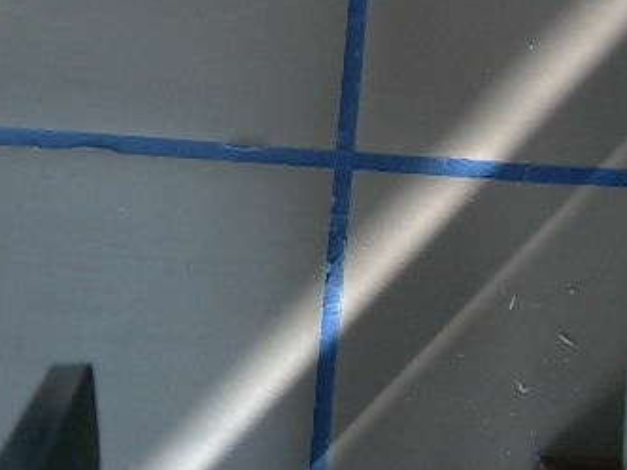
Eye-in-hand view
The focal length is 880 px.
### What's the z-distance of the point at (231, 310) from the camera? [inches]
18.8in

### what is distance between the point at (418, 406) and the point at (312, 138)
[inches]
6.3in

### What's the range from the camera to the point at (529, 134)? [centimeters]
46.1cm

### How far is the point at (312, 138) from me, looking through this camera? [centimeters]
45.7cm

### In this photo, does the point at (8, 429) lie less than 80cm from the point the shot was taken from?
yes

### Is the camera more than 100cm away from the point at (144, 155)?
no

